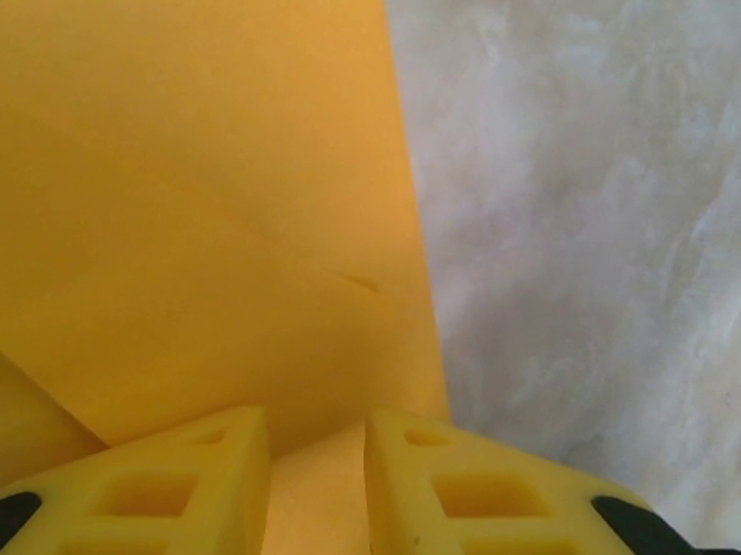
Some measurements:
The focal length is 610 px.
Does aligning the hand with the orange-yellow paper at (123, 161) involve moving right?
nope
